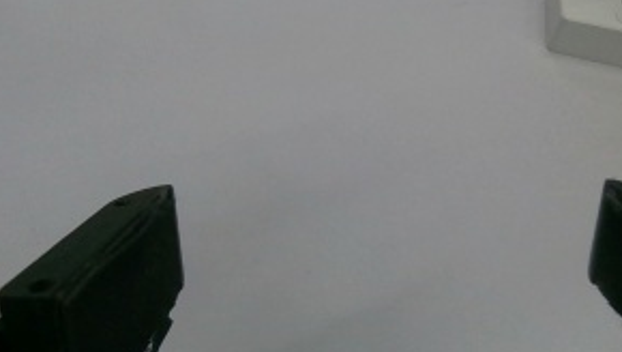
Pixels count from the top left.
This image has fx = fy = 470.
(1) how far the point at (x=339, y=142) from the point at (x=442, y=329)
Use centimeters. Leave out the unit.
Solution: 10.3
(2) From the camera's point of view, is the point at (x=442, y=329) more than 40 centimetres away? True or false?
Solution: false
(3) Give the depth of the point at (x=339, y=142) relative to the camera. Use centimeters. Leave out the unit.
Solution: 23.0
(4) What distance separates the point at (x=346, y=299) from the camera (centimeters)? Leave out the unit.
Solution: 17.1
